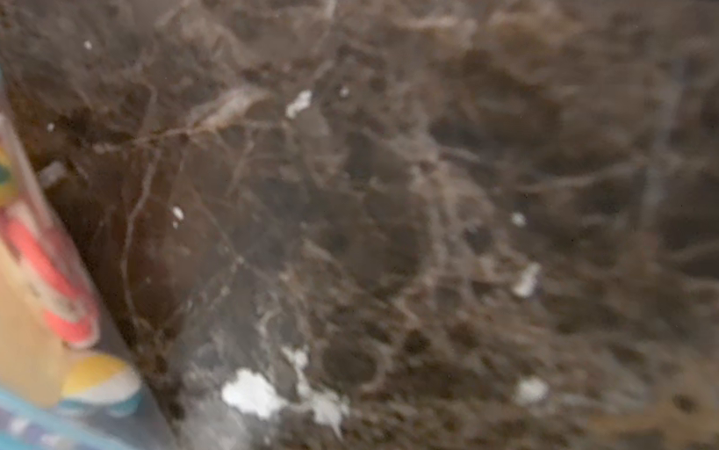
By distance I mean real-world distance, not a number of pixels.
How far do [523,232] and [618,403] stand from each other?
23 millimetres

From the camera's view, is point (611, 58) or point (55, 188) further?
point (55, 188)

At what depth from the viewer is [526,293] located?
0.269ft

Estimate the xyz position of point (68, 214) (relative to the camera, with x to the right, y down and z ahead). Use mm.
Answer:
(-52, -2, 97)

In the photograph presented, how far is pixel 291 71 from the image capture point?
0.272 ft

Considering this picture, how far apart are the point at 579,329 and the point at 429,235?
0.020 meters

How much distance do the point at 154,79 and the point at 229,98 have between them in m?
0.013

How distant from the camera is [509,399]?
85mm

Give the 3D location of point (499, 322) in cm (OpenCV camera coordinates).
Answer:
(1.7, 1.2, 8.4)

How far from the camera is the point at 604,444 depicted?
8.4 cm

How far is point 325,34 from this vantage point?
81mm

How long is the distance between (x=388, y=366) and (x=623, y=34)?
0.157 ft

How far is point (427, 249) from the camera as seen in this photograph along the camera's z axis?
0.274 ft

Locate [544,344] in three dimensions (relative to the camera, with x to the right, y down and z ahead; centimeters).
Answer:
(2.2, 1.4, 8.3)

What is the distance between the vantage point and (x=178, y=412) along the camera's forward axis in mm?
99

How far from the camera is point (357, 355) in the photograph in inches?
3.50

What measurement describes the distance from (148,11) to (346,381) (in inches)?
2.38

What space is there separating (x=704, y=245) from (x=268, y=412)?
0.199ft

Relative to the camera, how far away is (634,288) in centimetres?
7.9
